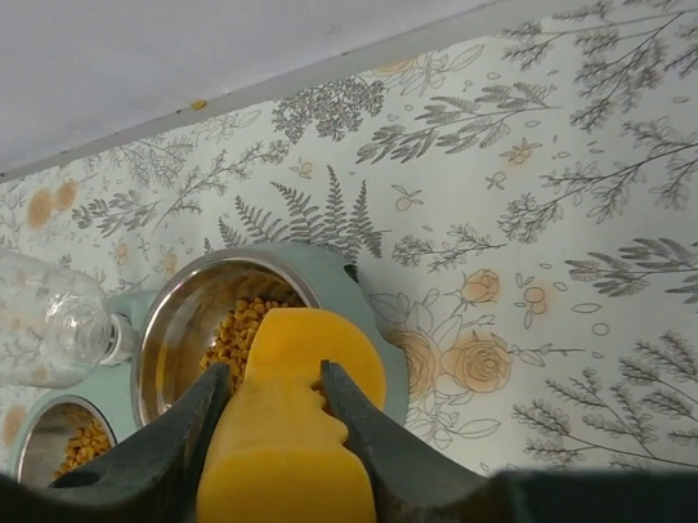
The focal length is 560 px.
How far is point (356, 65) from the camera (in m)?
0.35
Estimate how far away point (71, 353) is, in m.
0.32
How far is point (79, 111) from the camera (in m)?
0.46
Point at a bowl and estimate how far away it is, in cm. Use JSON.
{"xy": [49, 427], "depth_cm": 39.1}
